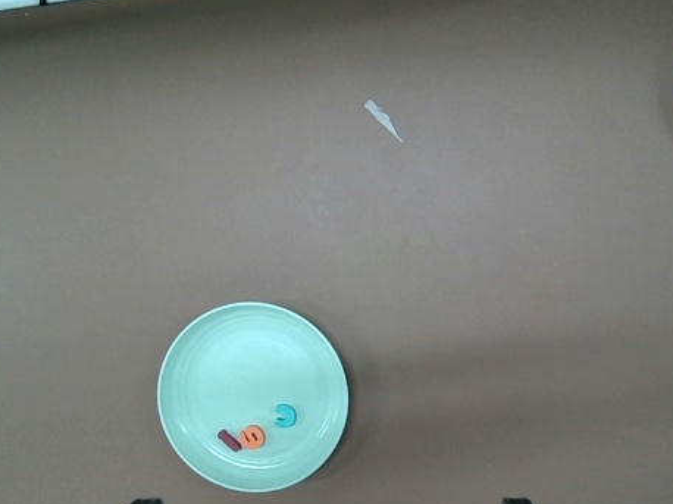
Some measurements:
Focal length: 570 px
Operator: Please report the distance between the lens and the spot at (37, 52). Report lengths in cm. Reply in plain English.
Robot: About 63.0cm.
Operator: Guess how far the spot at (188, 376) is from the lens. Report lengths in cm. Reply in plain English.
Robot: The spot at (188, 376) sits about 60.1cm away.
Operator: How far is it from the spot at (182, 297) over to the spot at (438, 231)? Report lengths in cm. Reply in plain English.
Robot: About 27.8cm apart.
Operator: From the camera, how far is the spot at (62, 108)? Report lengths in cm. Reply in plain English.
Robot: Maybe 62.7cm.
Operator: Depth of the spot at (438, 231) from the viewer? Report lengths in cm. Reply in plain English.
Robot: 58.4cm.
